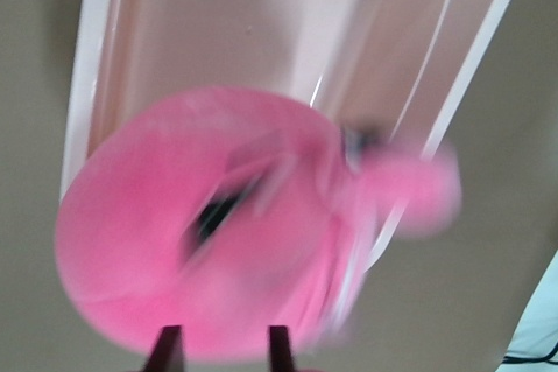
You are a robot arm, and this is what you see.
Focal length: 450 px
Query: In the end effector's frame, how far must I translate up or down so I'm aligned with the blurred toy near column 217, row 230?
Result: 3.8 cm up.
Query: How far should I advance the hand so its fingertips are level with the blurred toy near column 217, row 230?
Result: 2.9 cm.
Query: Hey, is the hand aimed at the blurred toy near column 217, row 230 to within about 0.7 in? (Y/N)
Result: N.
